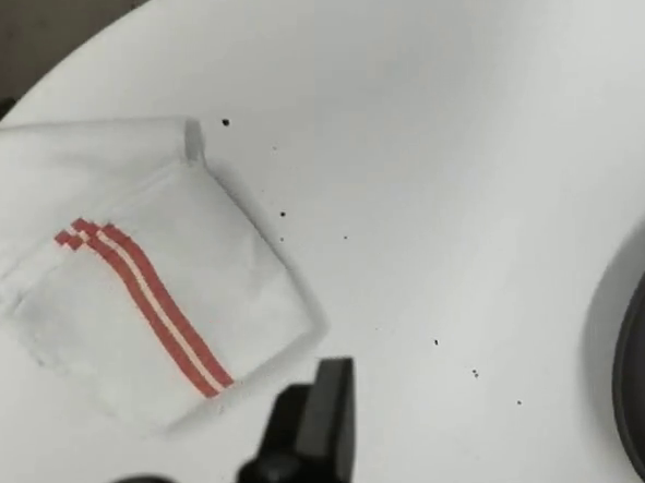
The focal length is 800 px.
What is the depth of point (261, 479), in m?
0.112
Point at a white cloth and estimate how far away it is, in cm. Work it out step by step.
Location: (144, 298)
Edge pixels: (38, 125), (205, 400)
Apparent size = √((205 - 38)² + (400 - 125)²) = 322 px
Actual size ≈ 21.8 cm
Depth = focal length · actual size / apparent size = 800 · 21.8 / 322 = 54.2 cm
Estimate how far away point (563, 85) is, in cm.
54.5
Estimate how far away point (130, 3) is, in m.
1.219
